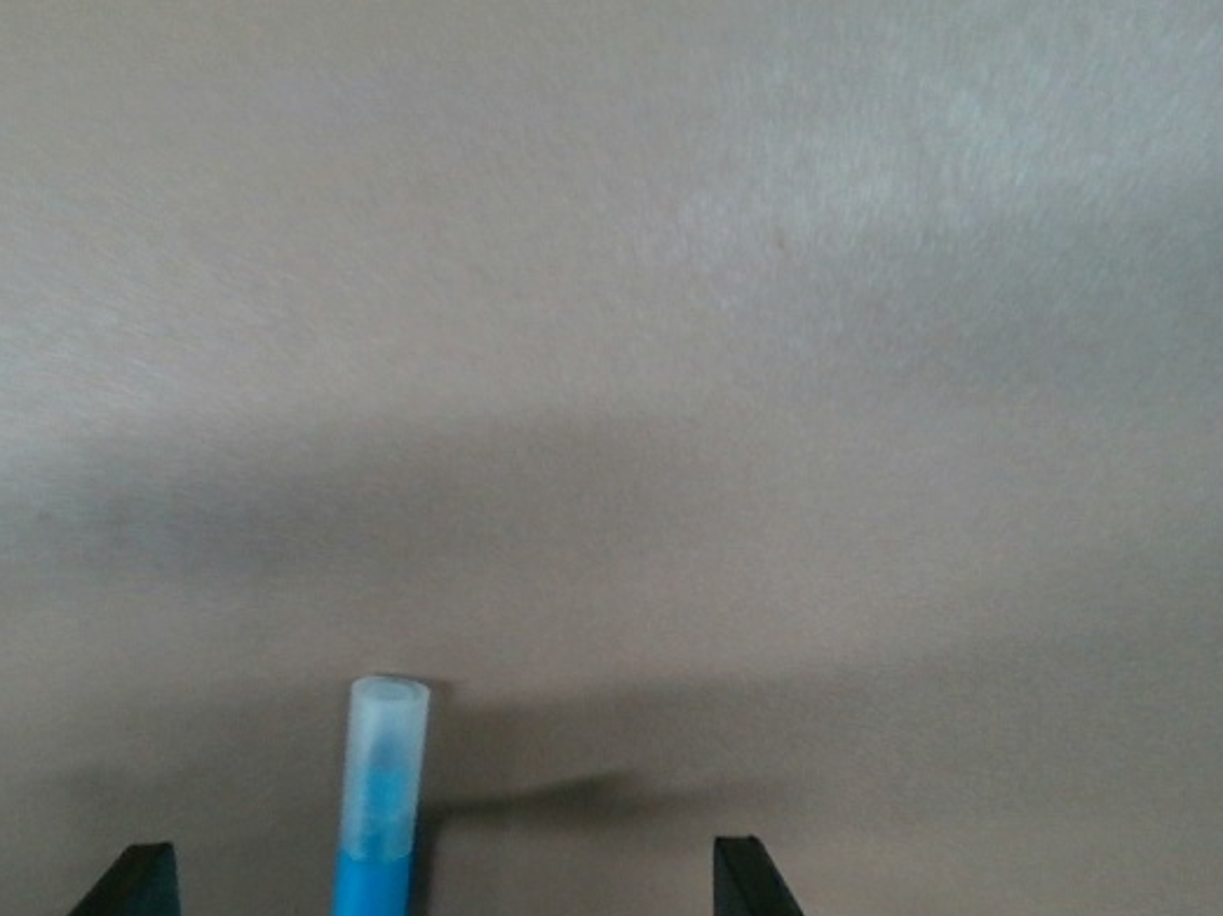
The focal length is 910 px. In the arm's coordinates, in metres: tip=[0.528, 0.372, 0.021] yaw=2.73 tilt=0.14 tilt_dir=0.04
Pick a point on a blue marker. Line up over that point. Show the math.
Blue marker: at (390, 710)
Spot straight below the gripper: (471, 790)
Gap right in the picture: about -0.015 m
Gap up in the picture: about 0.019 m
Picture right, in the arm's axes = (cos(yaw), sin(yaw)) = (cos(2.73), sin(2.73)) = (-0.916, 0.400)
Picture up, in the arm's axes = (-sin(yaw), cos(yaw)) = (-0.400, -0.916)
Move = gap right * picture right + gap up * picture up = -0.015 * (-0.916, 0.400) + 0.019 * (-0.400, -0.916) = (0.006, -0.023) m
Target = tip + move = (0.528, 0.372) + (0.006, -0.023) = (0.534, 0.349) m
Length of the move = sqrt(0.006^2 + (-0.023)^2) = 0.024 m
Already lined up (within 0.02 m)? 0.024 >= 0.02, so no
